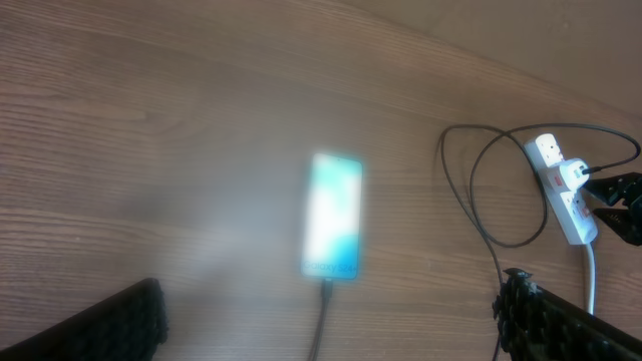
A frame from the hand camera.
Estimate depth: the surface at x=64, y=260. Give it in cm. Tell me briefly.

31.1cm from the camera.

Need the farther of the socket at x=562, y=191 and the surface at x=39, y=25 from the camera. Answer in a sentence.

The socket at x=562, y=191, it's more distant.

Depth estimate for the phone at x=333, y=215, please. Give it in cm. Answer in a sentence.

It's roughly 42.0cm from the lens.

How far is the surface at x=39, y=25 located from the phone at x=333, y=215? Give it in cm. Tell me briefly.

~39.1cm

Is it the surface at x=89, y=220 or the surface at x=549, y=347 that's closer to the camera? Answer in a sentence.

That's the surface at x=549, y=347.

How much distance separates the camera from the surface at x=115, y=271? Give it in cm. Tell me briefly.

Around 32.4cm.

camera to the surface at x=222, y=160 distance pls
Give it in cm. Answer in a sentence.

It's about 39.1cm away.

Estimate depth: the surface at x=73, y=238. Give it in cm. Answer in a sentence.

The camera is 31.8cm from the surface at x=73, y=238.

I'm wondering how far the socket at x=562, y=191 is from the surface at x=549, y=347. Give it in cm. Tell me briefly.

Roughly 60.7cm.

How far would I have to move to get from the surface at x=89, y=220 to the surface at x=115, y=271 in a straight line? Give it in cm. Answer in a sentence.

That's roughly 5.8cm.

